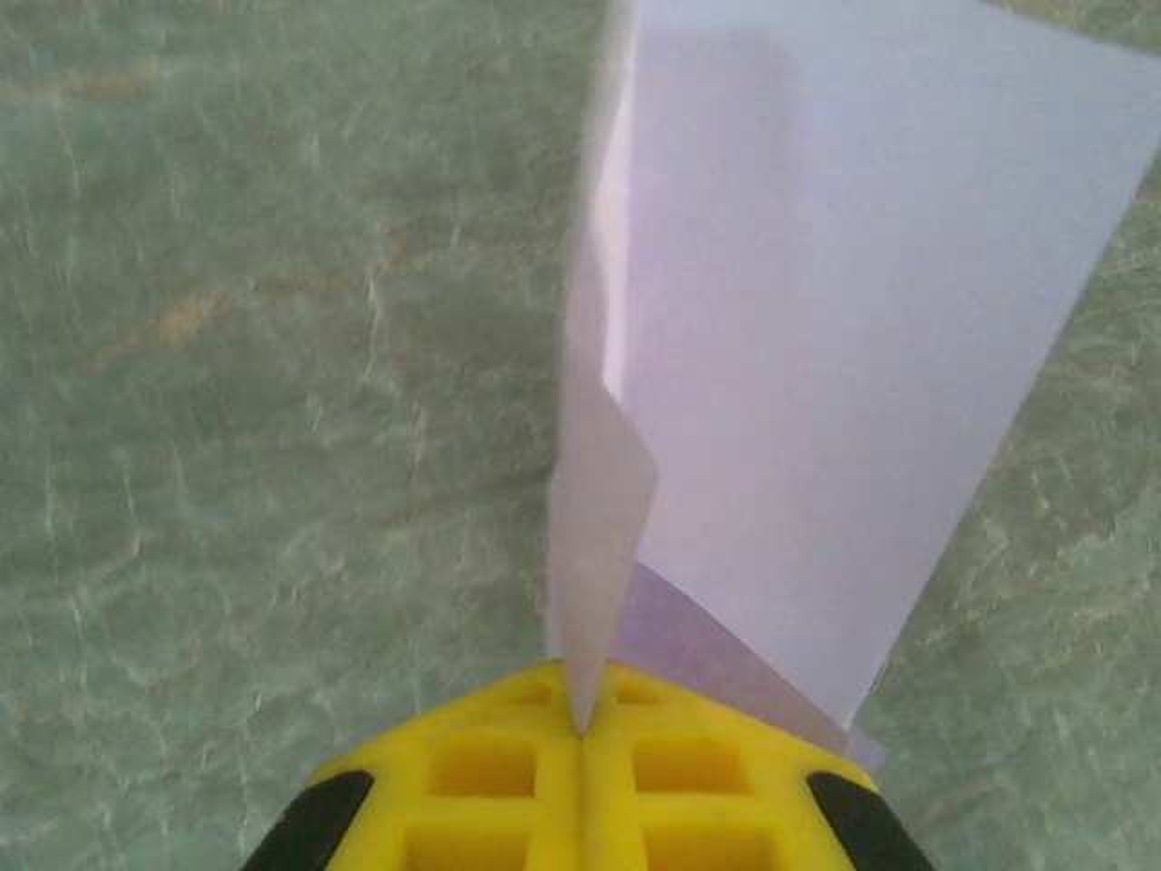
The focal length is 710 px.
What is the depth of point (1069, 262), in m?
0.310
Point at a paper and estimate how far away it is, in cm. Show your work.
Pixel: (913, 227)
Endpoints: (592, 177), (1018, 404)
Apparent span = √((1018 − 592)² + (404 − 177)²) = 483 px
Real span ≈ 19.3 cm
Distance from the camera = focal length × real span / apparent span = 710 × 19.3 / 483 = 28.4 cm
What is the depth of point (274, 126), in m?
0.262
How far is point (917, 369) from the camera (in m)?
0.277
